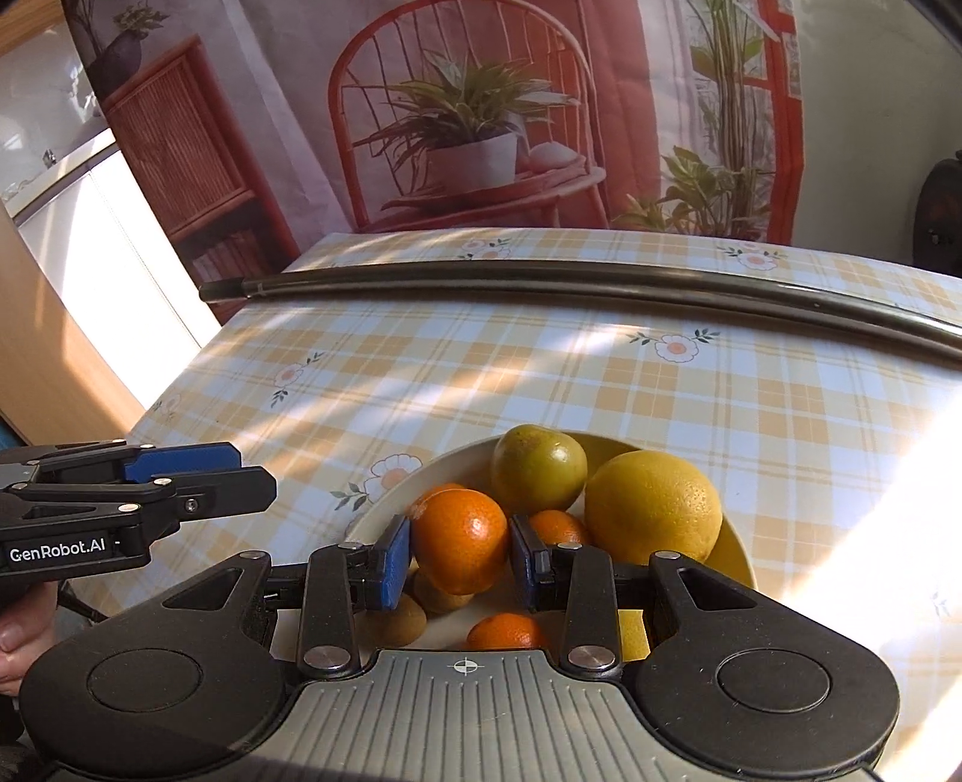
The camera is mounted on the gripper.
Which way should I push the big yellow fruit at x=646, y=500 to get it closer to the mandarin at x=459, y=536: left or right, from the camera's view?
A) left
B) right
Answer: A
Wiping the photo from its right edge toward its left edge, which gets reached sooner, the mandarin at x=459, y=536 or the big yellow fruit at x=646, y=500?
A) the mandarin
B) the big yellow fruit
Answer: B
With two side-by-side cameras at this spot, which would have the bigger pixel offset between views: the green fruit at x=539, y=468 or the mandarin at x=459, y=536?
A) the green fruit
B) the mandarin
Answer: B
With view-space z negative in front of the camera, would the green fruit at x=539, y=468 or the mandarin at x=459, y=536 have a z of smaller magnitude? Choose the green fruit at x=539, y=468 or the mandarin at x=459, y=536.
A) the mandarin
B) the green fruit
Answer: A
